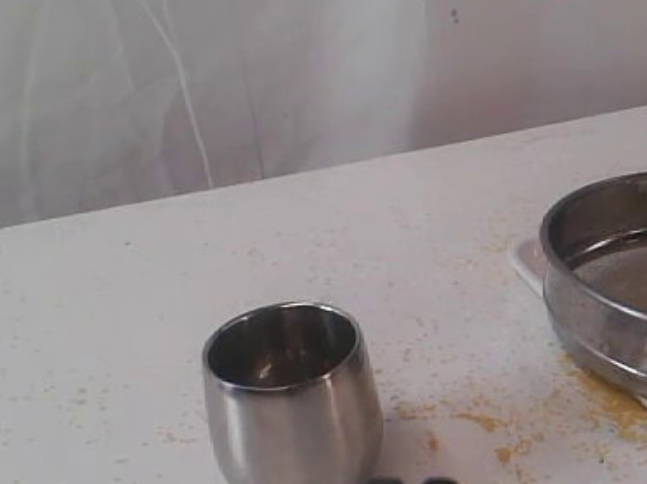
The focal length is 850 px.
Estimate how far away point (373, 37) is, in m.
0.76
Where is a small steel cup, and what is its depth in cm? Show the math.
Pixel: (292, 403)
Edges: (210, 426), (375, 393)
Span in the image = √((375 - 210)² + (426 - 393)²) = 168 px
Physical span ≈ 6.9 cm
Depth = focal length × physical span / span in the image = 850 × 6.9 / 168 = 34.9 cm
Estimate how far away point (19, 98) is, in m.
0.71
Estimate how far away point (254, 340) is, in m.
0.38
